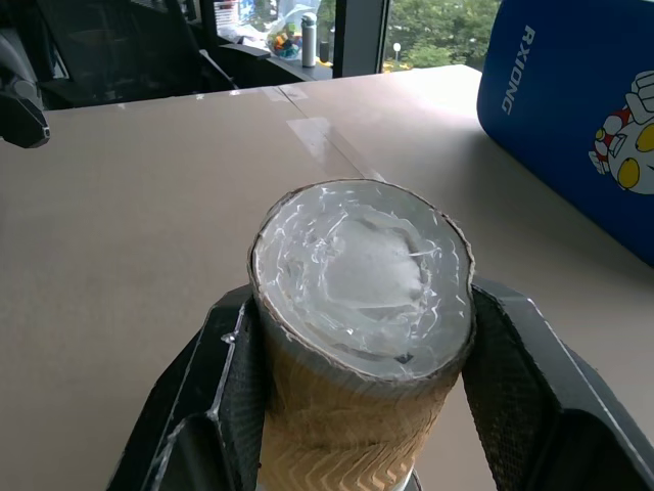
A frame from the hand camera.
[INFO] camera range to the surface at (x=396, y=460): 90 mm
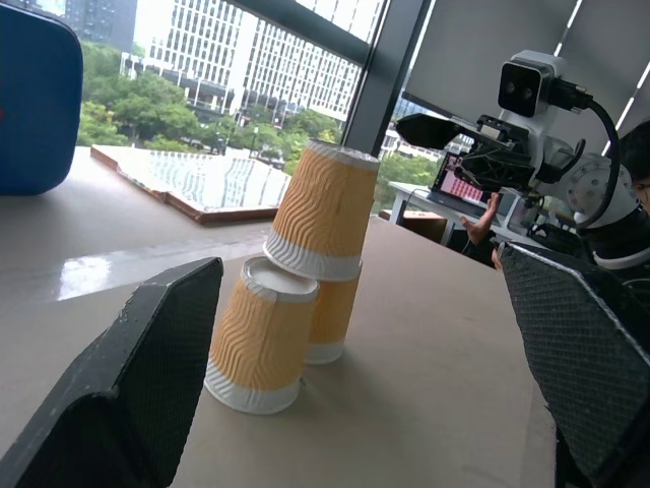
[INFO] camera range to the surface at (x=302, y=400): 280 mm
